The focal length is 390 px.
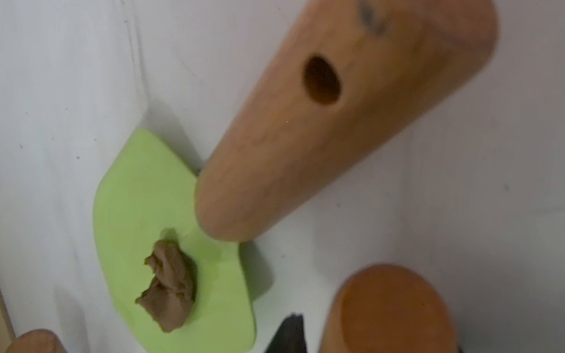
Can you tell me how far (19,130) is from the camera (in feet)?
0.68

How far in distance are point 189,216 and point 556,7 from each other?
0.11 metres

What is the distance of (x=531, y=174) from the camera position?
0.07 m

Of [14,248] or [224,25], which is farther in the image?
[14,248]

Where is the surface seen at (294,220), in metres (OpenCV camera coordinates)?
(0.004, 0.011, 0.112)

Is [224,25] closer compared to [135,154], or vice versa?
[224,25]

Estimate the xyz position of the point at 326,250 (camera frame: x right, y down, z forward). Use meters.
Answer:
(0.013, 0.018, 0.109)

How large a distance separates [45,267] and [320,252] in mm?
192

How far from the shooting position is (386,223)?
93 mm

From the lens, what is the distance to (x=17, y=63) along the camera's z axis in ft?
0.61

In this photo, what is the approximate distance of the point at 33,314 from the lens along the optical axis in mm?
289

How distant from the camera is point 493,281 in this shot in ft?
0.26

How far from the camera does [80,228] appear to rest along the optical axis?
0.20 meters

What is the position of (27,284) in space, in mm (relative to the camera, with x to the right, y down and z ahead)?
(-146, 57, 275)

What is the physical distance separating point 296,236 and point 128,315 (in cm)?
10.5

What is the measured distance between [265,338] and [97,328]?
0.12 meters

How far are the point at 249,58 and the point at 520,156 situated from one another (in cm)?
6.9

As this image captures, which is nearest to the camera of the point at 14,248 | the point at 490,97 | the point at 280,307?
the point at 490,97

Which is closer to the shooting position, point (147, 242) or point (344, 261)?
point (344, 261)

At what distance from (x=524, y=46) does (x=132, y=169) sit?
0.422 feet

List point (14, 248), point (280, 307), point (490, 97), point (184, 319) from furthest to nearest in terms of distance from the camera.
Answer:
point (14, 248) → point (184, 319) → point (280, 307) → point (490, 97)

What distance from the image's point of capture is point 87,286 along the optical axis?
220 millimetres

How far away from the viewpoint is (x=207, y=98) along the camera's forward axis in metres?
0.12
